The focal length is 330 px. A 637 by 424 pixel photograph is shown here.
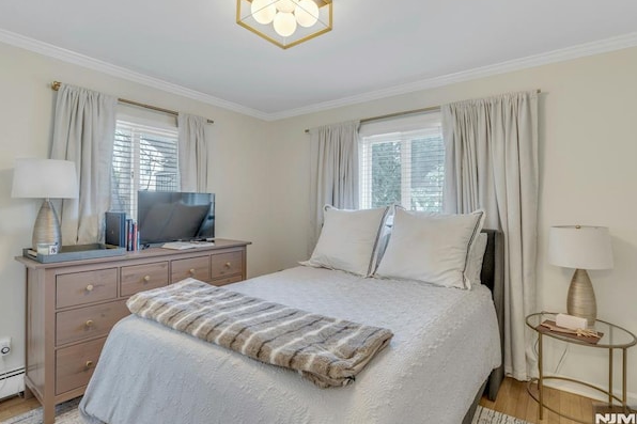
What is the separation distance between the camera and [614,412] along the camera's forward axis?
210 cm

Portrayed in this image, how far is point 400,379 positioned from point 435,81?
2604mm

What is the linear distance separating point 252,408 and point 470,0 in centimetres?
220

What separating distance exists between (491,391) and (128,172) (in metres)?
3.27

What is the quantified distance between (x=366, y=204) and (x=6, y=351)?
3.00 meters

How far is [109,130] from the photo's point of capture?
2623mm

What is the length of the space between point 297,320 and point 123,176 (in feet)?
7.38

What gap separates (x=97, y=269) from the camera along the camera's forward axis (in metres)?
2.14

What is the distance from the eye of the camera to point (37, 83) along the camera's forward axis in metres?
2.32

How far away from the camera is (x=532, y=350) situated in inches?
96.0

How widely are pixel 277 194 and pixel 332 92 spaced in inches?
57.0

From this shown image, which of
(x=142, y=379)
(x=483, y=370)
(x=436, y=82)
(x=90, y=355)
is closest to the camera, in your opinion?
(x=142, y=379)

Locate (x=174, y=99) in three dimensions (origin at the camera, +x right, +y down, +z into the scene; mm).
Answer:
(-1378, -1076, 3140)

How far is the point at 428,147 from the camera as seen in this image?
3029 millimetres

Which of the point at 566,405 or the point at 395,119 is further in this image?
the point at 395,119

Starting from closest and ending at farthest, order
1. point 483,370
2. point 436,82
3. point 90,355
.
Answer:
1. point 483,370
2. point 90,355
3. point 436,82

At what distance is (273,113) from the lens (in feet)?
13.3

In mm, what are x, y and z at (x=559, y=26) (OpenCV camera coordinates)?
(1504, -1161, 2040)

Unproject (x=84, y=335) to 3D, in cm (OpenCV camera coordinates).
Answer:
(-149, 79, 211)

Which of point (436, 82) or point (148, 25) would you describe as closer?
point (148, 25)

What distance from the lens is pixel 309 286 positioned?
7.24 feet

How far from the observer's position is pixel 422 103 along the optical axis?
9.88ft
